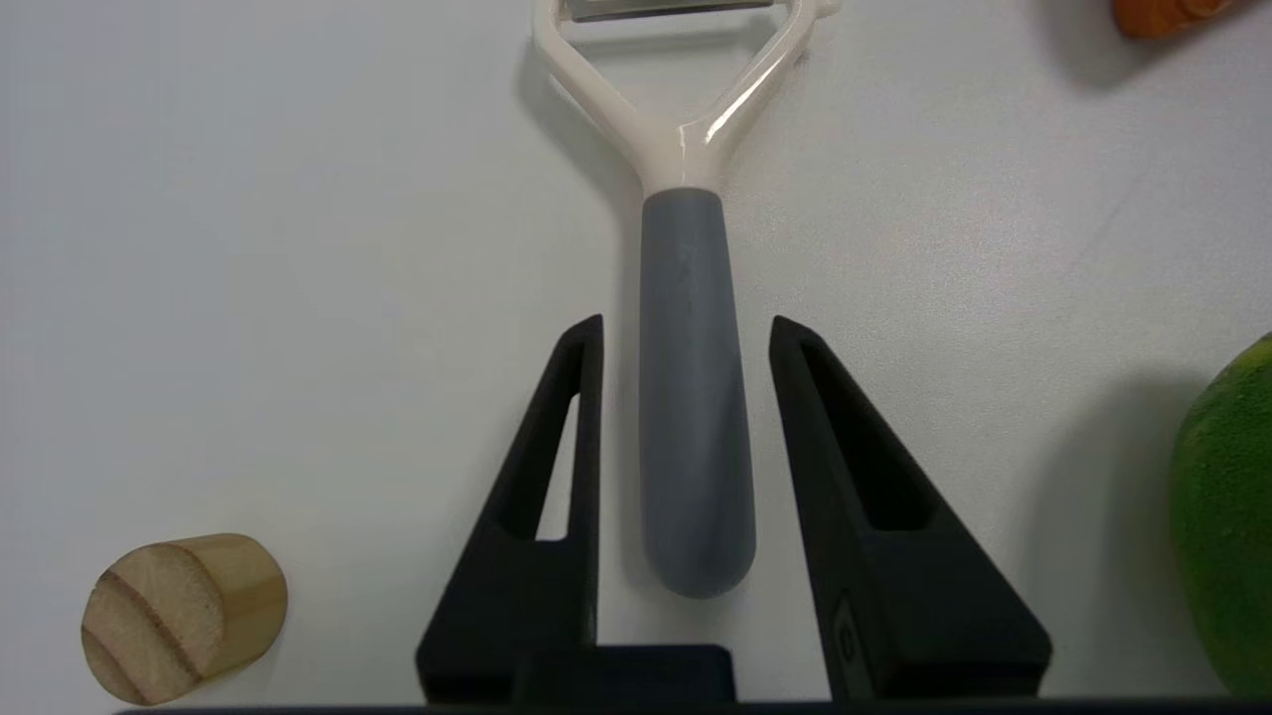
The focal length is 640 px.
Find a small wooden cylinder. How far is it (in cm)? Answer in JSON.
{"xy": [184, 616], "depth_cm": 13.3}
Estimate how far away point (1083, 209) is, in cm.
15.0
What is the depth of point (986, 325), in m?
0.148
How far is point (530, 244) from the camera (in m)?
0.161
